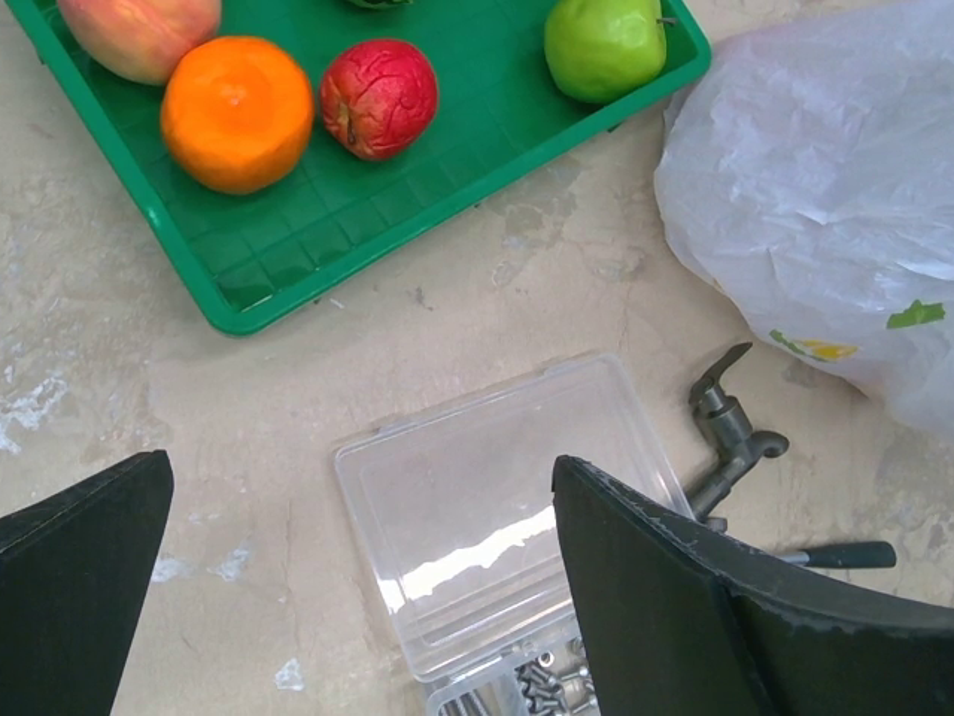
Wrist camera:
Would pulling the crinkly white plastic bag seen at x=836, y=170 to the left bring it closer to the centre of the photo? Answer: Yes.
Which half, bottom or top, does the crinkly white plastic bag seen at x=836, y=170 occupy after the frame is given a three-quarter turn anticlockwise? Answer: Bottom.
